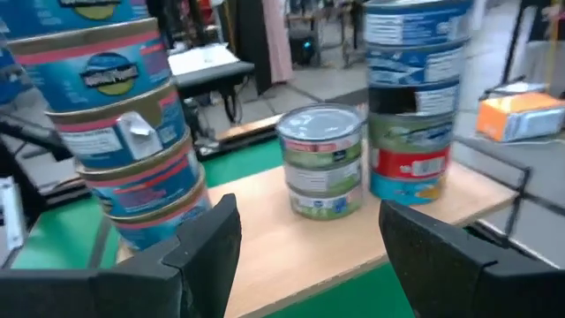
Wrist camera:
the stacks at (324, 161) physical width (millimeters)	75
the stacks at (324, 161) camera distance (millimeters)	260
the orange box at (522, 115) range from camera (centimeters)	206.6
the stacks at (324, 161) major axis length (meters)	0.121
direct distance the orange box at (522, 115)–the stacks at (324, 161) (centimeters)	249.3
